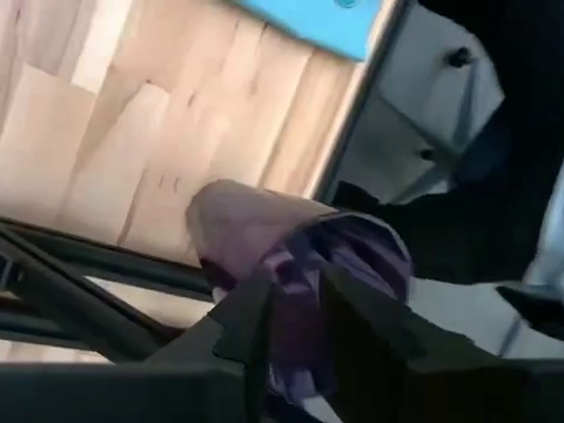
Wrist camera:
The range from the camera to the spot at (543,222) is 73.9 cm.
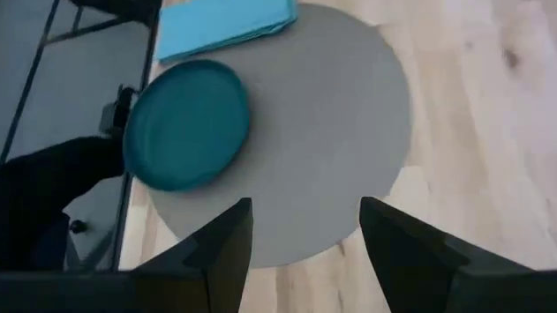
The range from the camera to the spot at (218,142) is 38.7 cm.
